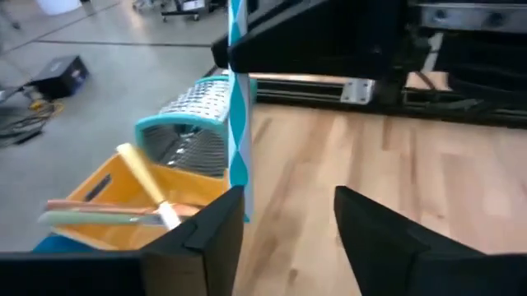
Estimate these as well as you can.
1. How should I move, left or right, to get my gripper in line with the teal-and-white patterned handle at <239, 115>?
left
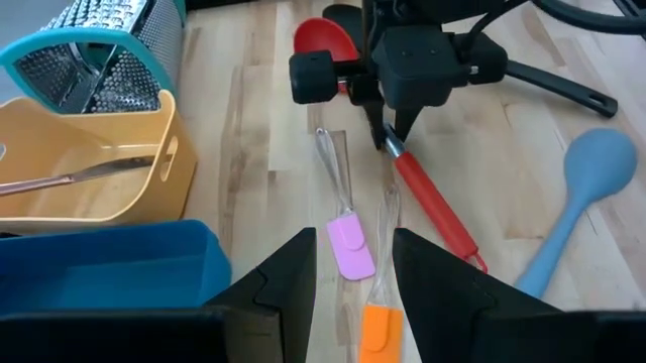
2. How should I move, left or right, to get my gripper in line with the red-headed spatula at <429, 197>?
right
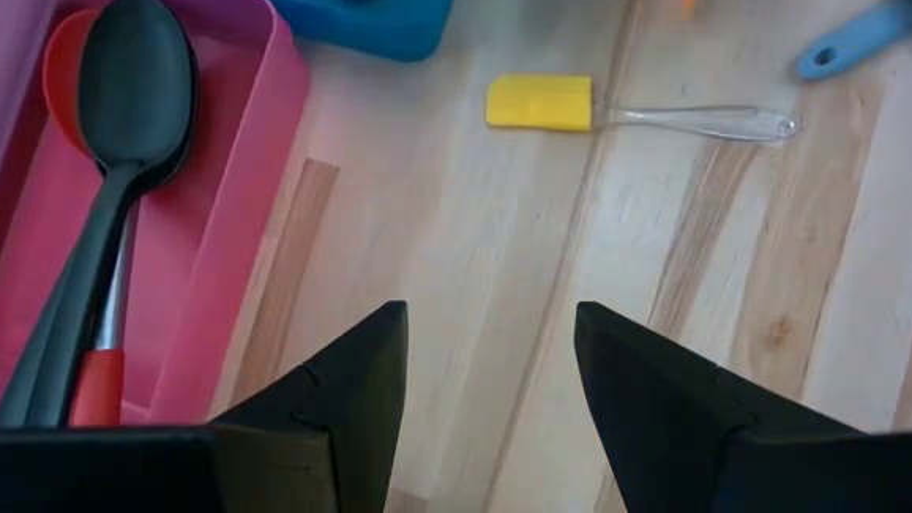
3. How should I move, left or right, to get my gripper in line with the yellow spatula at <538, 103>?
right
